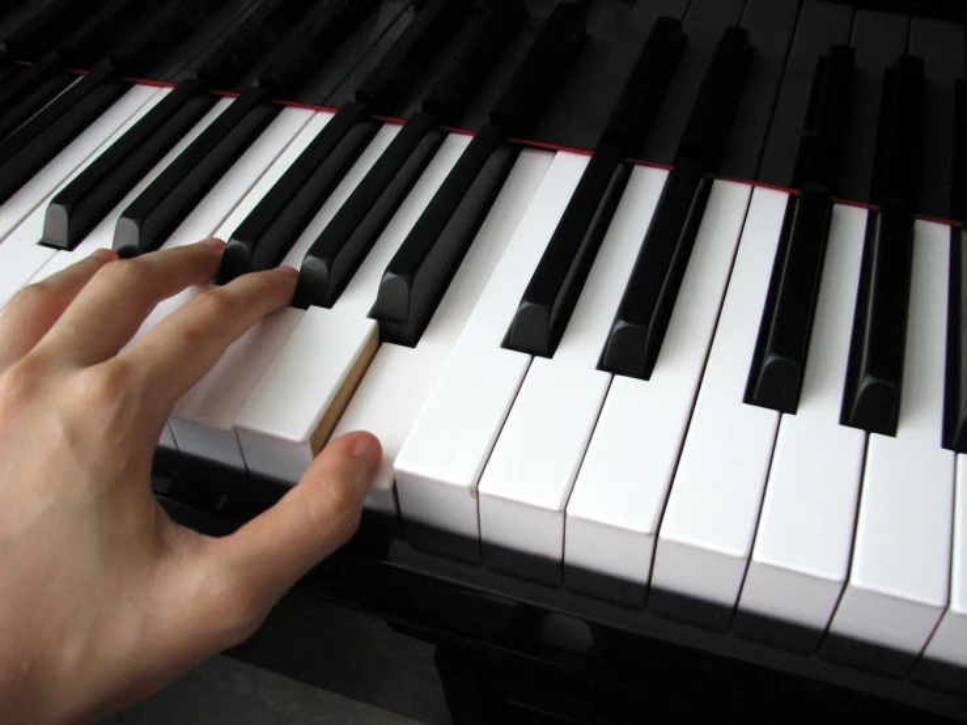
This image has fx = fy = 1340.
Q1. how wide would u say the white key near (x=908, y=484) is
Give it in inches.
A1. 1.0 inches

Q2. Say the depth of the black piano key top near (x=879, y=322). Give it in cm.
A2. 41.3 centimetres

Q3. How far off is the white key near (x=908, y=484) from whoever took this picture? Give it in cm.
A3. 38.4 centimetres

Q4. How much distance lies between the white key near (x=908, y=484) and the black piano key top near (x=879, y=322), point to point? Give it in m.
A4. 0.056 metres

